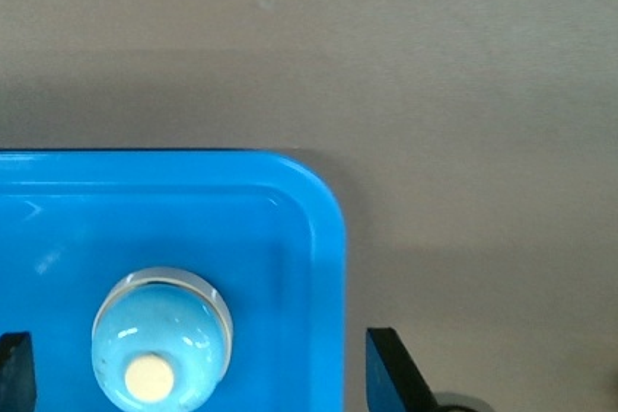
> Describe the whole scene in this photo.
A shiny blue tray with rounded corners sits on a plain greyish-beige surface, and only part of it is in view. On the tray is a light blue dome with a cream button on top and a pale rim, which looks like a desk bell. Dark gripper fingers show at the bottom edge of the photo.
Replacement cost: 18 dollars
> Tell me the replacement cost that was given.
The replacement cost given is 18 dollars.
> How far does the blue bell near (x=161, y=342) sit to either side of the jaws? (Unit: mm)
19 millimetres to the left.
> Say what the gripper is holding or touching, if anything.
The gripper's fingers are apart and don't appear to be holding anything.
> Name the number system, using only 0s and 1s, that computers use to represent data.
Binary
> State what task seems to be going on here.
The gripper seems to be approaching the blue bell on the tray, perhaps to press it or pick it up.
